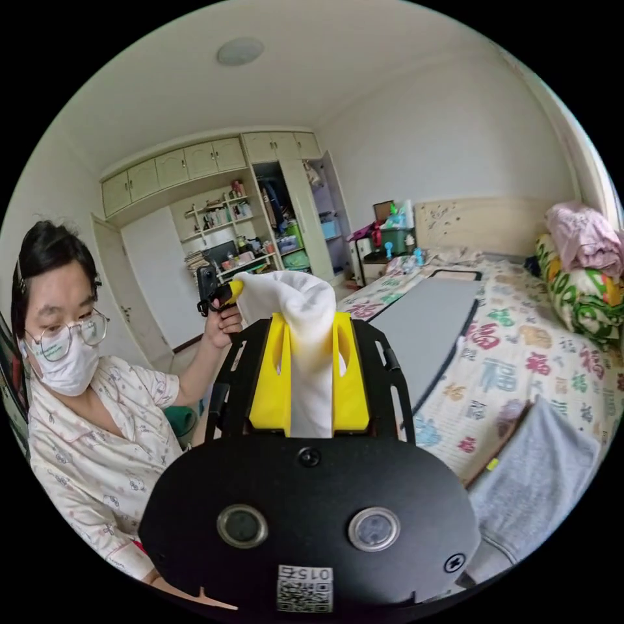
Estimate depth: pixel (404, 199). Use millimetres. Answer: 1868 millimetres from the camera.
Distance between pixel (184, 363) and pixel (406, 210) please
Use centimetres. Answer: I'd say 375.0 centimetres.
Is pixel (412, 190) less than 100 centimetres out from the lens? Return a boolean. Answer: false
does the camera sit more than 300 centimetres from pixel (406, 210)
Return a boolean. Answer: false
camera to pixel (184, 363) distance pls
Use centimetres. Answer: About 239.3 centimetres.
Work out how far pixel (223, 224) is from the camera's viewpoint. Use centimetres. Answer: Somewhere near 245.8 centimetres.
